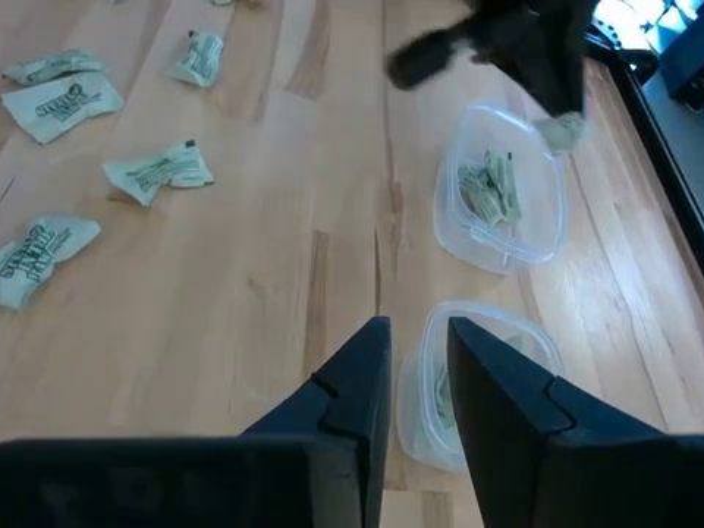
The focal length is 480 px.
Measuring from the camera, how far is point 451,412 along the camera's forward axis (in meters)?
0.227

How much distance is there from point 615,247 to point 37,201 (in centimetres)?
44.0

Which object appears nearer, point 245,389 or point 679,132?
point 245,389

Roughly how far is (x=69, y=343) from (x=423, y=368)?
0.546 ft

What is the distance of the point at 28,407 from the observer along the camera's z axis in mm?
211

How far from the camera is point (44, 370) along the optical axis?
0.724 ft

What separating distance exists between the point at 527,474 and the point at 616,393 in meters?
0.324

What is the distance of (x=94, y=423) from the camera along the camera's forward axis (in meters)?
0.217

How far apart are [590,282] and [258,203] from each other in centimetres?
27.5

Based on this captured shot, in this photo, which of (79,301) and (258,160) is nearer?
(79,301)

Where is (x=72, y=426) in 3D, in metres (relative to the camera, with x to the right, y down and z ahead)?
(-0.120, 0.070, 0.213)

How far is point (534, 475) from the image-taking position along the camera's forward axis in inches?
2.38

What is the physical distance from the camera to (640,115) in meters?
0.577

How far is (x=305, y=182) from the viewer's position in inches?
13.13

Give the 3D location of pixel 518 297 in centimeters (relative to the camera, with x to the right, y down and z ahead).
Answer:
(12.4, 2.4, 34.8)

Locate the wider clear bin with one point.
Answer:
(503, 192)

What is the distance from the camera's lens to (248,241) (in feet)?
0.961

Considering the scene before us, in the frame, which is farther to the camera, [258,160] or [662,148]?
[662,148]
